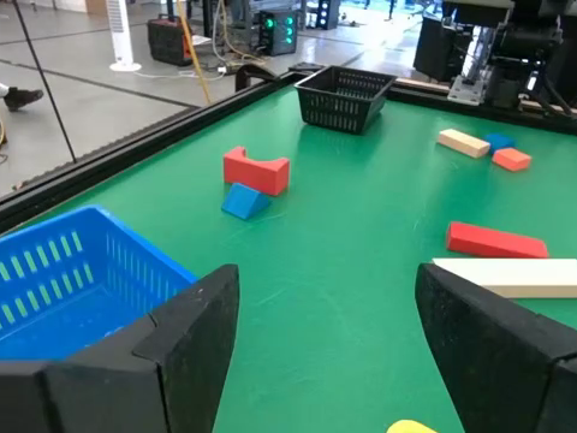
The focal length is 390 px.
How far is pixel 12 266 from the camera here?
0.231 metres

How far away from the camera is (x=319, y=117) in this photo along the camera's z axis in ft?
1.768

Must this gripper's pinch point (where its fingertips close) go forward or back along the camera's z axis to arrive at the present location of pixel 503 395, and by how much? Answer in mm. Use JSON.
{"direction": "back", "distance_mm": 41}

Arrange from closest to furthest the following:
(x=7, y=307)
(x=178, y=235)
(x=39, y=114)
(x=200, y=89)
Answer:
1. (x=7, y=307)
2. (x=178, y=235)
3. (x=39, y=114)
4. (x=200, y=89)

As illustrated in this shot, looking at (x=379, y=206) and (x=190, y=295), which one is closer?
(x=190, y=295)

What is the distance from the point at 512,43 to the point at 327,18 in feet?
17.381

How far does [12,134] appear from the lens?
245.9 cm

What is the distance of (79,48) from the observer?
14.525 ft

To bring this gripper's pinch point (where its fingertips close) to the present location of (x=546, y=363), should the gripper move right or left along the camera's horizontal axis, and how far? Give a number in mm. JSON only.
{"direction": "right", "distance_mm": 28}

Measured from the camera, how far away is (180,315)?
2.92 inches

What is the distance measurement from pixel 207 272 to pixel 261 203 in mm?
97

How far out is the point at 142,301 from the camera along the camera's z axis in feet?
0.783

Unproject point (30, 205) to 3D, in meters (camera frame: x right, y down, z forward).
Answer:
(-0.223, -0.010, 0.335)

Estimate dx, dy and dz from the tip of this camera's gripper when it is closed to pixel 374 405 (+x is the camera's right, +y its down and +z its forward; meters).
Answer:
(0.036, 0.082, 0.098)

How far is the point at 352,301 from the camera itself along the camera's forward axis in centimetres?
27.3

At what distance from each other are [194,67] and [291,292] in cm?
415.3

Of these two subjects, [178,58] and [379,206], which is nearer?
[379,206]

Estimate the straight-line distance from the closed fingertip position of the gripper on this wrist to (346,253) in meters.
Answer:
0.211

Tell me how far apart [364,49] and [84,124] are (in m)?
3.360

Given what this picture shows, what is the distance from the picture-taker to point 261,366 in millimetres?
224

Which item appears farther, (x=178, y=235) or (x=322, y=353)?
(x=178, y=235)

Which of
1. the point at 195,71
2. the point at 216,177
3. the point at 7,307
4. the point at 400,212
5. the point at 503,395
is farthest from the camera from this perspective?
the point at 195,71

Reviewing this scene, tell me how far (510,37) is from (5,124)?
3006 mm

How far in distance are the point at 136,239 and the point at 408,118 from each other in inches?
19.55

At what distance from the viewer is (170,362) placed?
0.203 ft

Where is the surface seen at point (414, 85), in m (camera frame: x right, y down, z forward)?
(0.223, -0.232, 0.692)

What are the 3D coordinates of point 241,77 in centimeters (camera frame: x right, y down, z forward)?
(-8.5, -24.7, 69.7)
